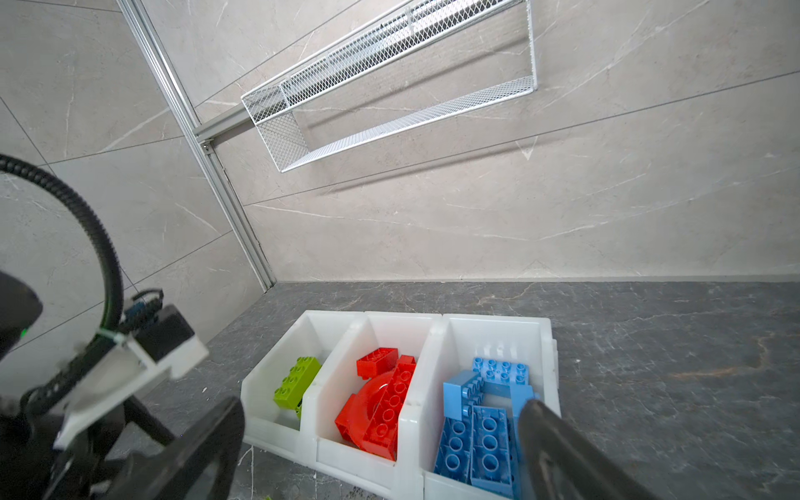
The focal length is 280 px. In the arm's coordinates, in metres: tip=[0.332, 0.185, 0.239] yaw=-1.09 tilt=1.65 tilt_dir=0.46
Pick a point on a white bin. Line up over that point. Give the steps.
White bin: pixel (446, 339)
Spot straight below the gripper: below the image
Offset right in the image ≈ 0.037 m
Offset up in the image ≈ 0.199 m
Image right, in the arm's axes = (cos(yaw), sin(yaw)) = (cos(-1.09), sin(-1.09)) = (0.462, -0.887)
Image up, in the arm's axes = (-sin(yaw), cos(yaw)) = (0.887, 0.462)
Move = offset right × image right + offset up × image up = 0.037 × (0.462, -0.887) + 0.199 × (0.887, 0.462) = (0.194, 0.059) m
Goal = tip + move = (0.332, 0.185) + (0.194, 0.059) = (0.526, 0.244) m
Distance to move = √(0.194² + 0.059²) = 0.203 m
Lined up already (within 0.02 m)? 0.203 ≥ 0.02, so no
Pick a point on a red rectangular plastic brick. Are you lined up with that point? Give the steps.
Red rectangular plastic brick: pixel (379, 361)
Spot straight below the gripper: below the image
Offset right in the image ≈ -0.052 m
Offset up in the image ≈ 0.221 m
Image right, in the arm's axes = (cos(yaw), sin(yaw)) = (cos(-1.09), sin(-1.09)) = (0.462, -0.887)
Image up, in the arm's axes = (-sin(yaw), cos(yaw)) = (0.887, 0.462)
Move = offset right × image right + offset up × image up = -0.052 × (0.462, -0.887) + 0.221 × (0.887, 0.462) = (0.172, 0.148) m
Goal = tip + move = (0.332, 0.185) + (0.172, 0.148) = (0.504, 0.333) m
Distance to move = √(0.172² + 0.148²) = 0.227 m
Lined up (within 0.02 m)? 0.227 ≥ 0.02, so no
